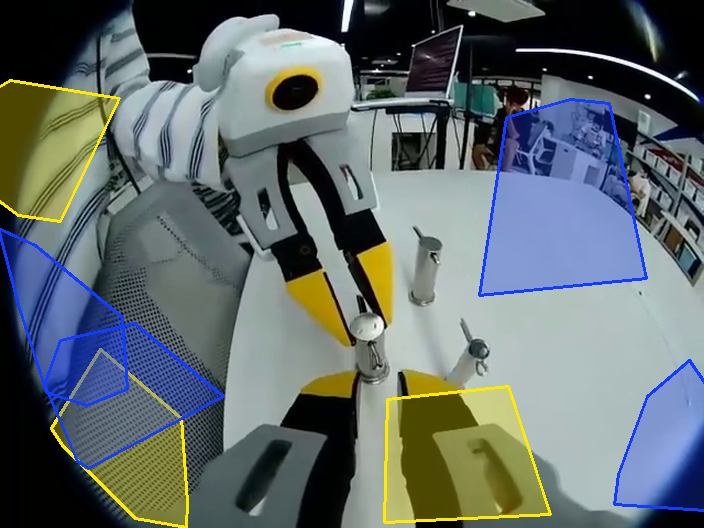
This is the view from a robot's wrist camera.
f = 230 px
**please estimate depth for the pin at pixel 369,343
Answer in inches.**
4.8 in

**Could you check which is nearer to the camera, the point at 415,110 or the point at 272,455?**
The point at 272,455

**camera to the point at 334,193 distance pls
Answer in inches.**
5.2 in

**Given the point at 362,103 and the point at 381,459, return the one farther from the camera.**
The point at 362,103

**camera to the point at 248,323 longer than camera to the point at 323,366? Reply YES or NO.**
YES

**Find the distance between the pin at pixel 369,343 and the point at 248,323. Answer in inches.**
5.8 in

